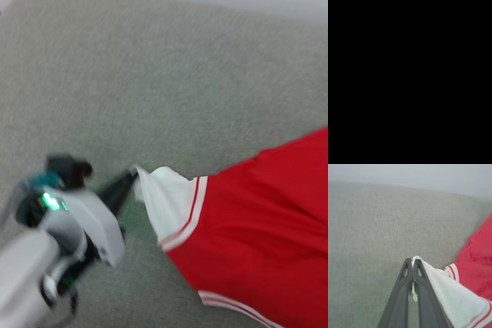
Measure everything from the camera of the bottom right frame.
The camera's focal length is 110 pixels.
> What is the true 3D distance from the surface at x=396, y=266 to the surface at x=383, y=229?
Roughly 71 millimetres.
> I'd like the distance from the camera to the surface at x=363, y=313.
Roughly 136 millimetres.
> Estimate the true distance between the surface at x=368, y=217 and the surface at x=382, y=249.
Roughly 70 millimetres.
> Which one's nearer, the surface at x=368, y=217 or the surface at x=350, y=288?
The surface at x=350, y=288.
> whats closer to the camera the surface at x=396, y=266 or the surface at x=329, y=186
The surface at x=396, y=266.
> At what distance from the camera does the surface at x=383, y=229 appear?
Roughly 195 millimetres.
